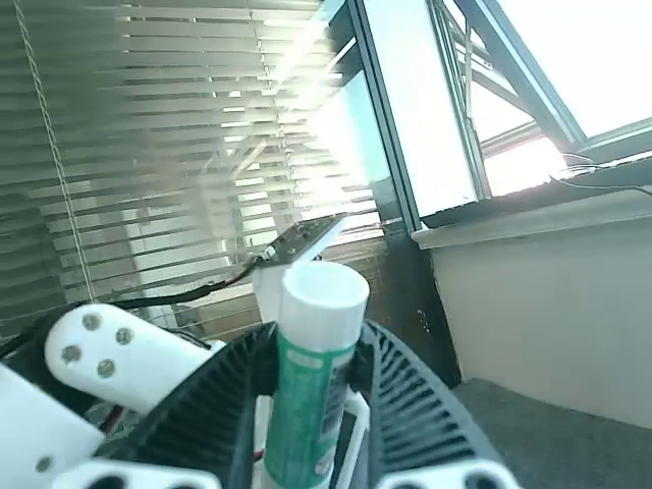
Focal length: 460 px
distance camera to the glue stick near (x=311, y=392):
12 cm
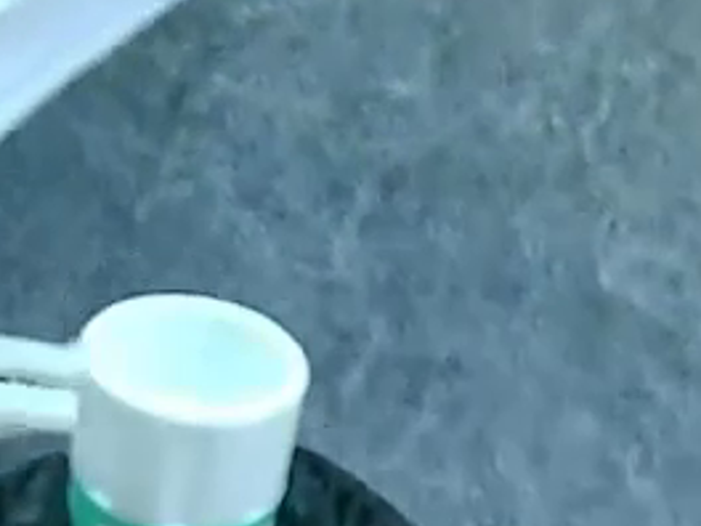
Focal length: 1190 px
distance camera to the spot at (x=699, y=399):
25 cm
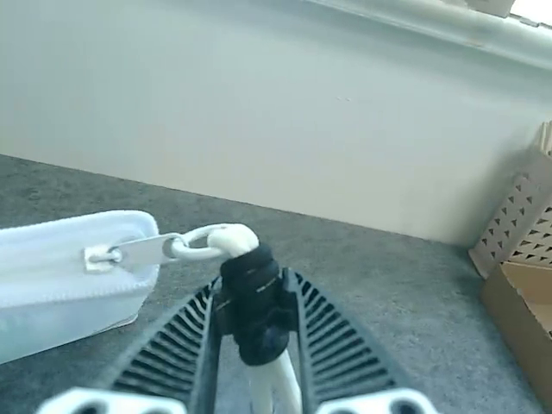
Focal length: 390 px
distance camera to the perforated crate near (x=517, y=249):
48 cm
